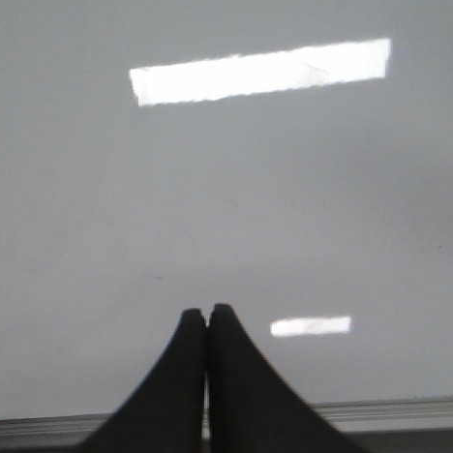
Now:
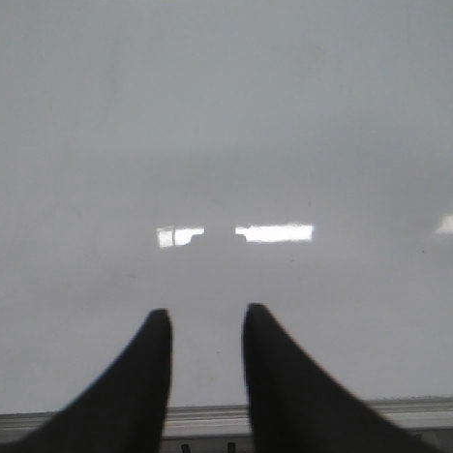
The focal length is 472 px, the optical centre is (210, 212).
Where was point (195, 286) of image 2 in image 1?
[218, 287]
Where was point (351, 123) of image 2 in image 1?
[358, 133]
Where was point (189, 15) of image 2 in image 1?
[209, 52]
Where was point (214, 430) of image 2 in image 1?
hidden
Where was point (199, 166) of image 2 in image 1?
[221, 175]
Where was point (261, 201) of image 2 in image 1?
[279, 205]
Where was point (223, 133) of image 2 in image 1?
[241, 146]
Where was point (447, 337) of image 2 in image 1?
out of view
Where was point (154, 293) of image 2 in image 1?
[179, 294]
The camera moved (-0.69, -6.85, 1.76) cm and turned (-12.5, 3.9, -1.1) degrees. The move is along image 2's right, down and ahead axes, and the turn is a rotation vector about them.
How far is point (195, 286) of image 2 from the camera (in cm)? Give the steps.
Match in image 1: (218, 287)
Lens distortion: small
With the camera's turn undone = (218, 287) rotated by (12.5, -3.9, 1.1) degrees = (185, 183)
Shift in y = 183 − 286 = -103 px
Pixels from centre = 183 − 212 = -29 px
Depth = (focal length × move down − pixels from centre × move ahead) ÷ shift = (472 × (-6.85) − (-29) × 1.76) ÷ (-103) = (-3233.2 − (-51.04)) ÷ (-103) = -3182.16 ÷ (-103) = 30.9 cm
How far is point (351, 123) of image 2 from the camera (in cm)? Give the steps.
Match in image 1: (358, 133)
Lens distortion: small
With the camera's turn undone = (358, 133) rotated by (12.5, -3.9, 1.1) degrees = (334, 27)
Shift in y = 27 − 123 = -96 px
Pixels from centre = 27 − 212 = -185 px
Depth = (focal length × move down − pixels from centre × move ahead) ÷ shift = (472 × (-6.85) − (-185) × 1.76) ÷ (-96) = (-3233.2 − (-325.6)) ÷ (-96) = -2907.6 ÷ (-96) = 30.3 cm
